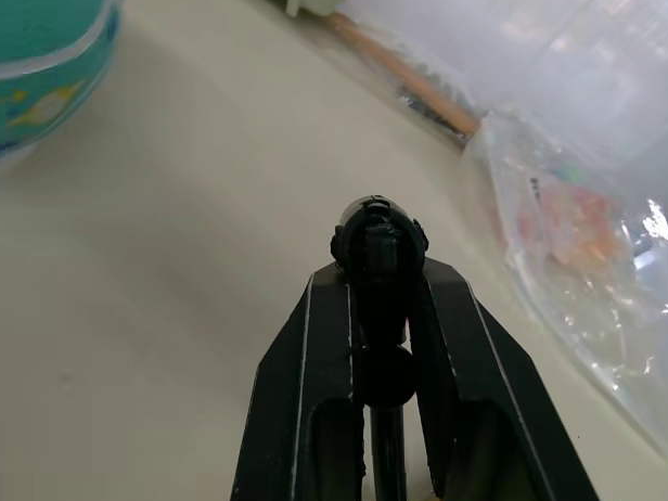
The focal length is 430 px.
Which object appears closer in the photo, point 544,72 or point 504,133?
point 504,133

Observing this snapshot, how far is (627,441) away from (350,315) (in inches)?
13.35

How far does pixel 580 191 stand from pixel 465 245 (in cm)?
22.3

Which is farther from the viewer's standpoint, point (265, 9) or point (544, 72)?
point (544, 72)

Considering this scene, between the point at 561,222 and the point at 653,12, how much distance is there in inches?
15.71

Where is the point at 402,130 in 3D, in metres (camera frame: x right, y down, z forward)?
(0.071, -0.123, 0.430)

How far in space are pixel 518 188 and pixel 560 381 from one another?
192 millimetres

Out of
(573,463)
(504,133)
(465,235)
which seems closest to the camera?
(573,463)

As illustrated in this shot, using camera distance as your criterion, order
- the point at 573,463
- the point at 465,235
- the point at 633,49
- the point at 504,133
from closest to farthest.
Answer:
the point at 573,463 → the point at 465,235 → the point at 504,133 → the point at 633,49

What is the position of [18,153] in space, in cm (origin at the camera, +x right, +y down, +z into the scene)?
(-14.0, -4.3, 18.6)

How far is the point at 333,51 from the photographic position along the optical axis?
1.501 ft

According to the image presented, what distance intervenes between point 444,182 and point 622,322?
201 millimetres

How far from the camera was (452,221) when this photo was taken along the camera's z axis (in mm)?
367

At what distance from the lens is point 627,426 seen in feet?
1.039

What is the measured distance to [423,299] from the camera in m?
0.077

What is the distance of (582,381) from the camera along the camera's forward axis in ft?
1.056

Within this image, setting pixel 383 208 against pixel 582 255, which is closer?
pixel 383 208

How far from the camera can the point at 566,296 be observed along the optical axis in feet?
1.173

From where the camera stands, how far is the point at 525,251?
36.6cm

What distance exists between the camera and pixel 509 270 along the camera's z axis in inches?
13.91

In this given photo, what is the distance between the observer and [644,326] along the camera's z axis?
1.244ft

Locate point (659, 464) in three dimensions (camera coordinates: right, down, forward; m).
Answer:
(0.240, 0.157, 0.309)

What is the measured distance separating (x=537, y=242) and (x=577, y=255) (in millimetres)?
49
